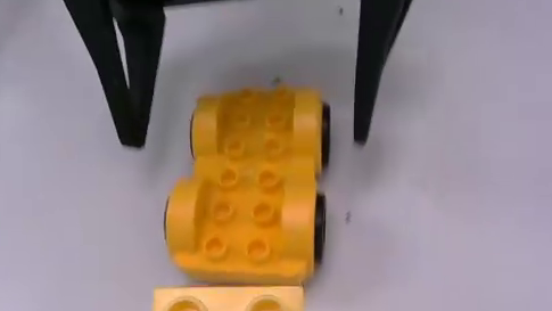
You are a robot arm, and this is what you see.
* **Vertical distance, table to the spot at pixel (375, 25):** 68 mm
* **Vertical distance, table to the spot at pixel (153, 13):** 49 mm
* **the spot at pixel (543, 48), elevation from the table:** 0 mm
